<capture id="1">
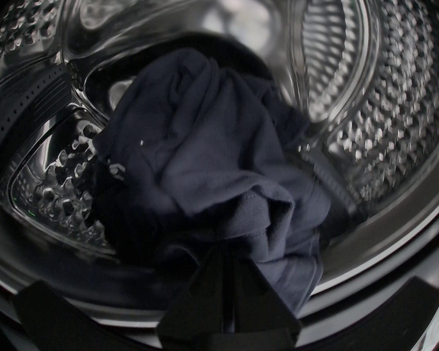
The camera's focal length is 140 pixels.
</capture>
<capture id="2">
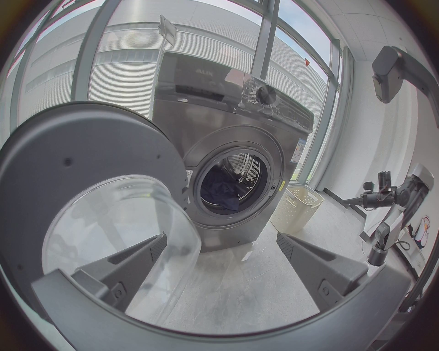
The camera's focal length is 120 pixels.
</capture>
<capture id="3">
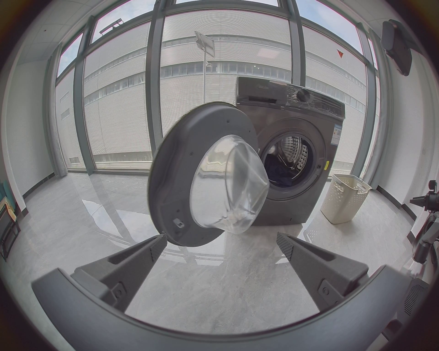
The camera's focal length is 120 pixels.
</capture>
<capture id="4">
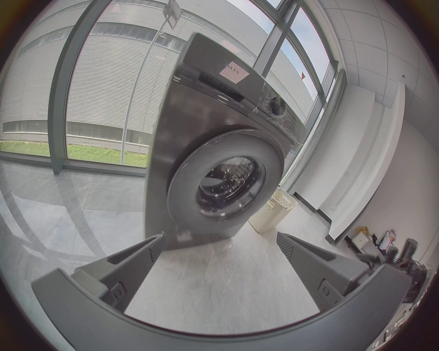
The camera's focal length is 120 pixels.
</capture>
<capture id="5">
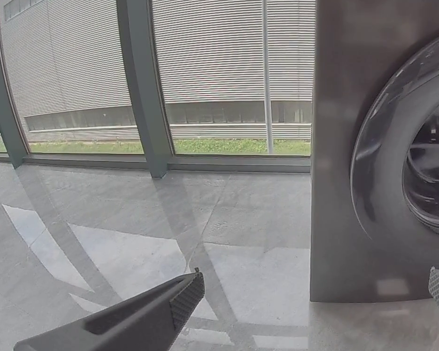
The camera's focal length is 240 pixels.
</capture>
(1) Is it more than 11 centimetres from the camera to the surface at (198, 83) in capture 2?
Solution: yes
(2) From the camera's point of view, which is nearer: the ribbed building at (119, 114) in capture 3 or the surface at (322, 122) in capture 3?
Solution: the surface at (322, 122) in capture 3
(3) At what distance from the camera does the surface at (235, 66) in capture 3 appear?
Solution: 90.2 centimetres
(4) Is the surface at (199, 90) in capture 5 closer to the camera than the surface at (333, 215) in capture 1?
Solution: no
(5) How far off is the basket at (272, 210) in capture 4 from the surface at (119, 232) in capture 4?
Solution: 102.0 centimetres
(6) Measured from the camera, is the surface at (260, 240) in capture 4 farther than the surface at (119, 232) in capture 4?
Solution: yes
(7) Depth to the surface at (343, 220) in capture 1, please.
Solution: 14.2 centimetres
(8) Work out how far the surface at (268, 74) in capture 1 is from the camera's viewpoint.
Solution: 13.6 centimetres
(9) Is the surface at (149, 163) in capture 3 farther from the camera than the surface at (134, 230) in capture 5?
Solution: yes
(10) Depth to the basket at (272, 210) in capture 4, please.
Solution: 84.4 centimetres
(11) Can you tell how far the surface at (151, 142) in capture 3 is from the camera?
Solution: 112.9 centimetres
